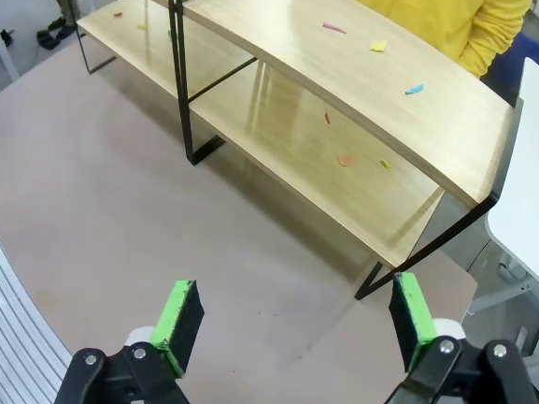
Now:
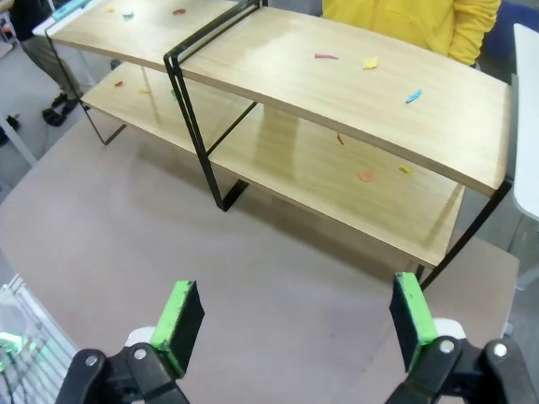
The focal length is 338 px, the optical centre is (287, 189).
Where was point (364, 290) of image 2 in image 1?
[317, 276]
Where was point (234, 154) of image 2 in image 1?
[216, 108]
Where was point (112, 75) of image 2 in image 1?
[114, 5]
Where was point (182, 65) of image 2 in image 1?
[186, 4]
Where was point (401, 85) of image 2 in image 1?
[404, 75]
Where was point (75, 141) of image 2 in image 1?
[61, 65]
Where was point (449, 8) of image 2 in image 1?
[468, 20]
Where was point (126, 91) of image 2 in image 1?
[124, 23]
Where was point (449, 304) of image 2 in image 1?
hidden
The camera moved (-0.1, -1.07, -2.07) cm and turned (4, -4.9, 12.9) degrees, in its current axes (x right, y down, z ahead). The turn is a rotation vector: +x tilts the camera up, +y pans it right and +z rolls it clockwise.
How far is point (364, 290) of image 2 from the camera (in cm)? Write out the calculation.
Same point in image 1: (317, 276)
Lens distortion: small
With the camera's turn undone = (317, 276) rotated by (-4, 4.9, -12.9) degrees = (369, 290)
Shift in x = 369 − 364 = 5 px, too small to triangulate
Depth by eye ≈ 56.7 cm
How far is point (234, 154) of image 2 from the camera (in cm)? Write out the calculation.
Same point in image 1: (216, 108)
Lens distortion: small
With the camera's turn undone = (216, 108) rotated by (-4, 4.9, -12.9) degrees = (233, 148)
Shift in y = 148 − 154 = -6 px, too small to triangulate
Depth by eye ≈ 54.8 cm
